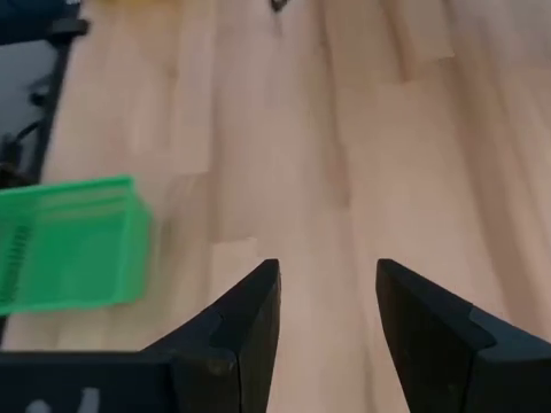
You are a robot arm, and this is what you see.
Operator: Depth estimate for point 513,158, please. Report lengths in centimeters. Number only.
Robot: 33
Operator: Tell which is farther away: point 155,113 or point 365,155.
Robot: point 155,113
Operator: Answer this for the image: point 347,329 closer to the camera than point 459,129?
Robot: yep
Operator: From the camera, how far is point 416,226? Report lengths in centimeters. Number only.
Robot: 33
